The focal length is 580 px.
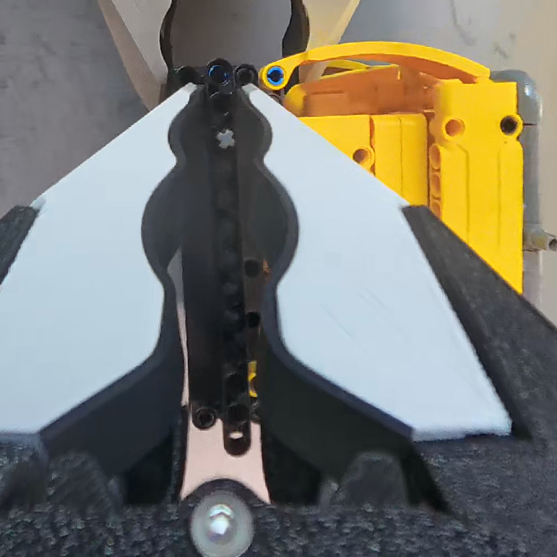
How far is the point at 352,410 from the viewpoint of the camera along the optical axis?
0.235 ft

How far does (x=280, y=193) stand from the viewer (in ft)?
0.324

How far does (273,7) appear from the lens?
0.728 feet

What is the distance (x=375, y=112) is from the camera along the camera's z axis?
0.170m

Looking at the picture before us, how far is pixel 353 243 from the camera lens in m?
0.090

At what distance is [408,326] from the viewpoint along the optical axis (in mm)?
80

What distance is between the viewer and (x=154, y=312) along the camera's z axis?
78mm

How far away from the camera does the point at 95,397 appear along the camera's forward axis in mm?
69

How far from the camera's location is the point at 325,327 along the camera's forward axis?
0.258 feet
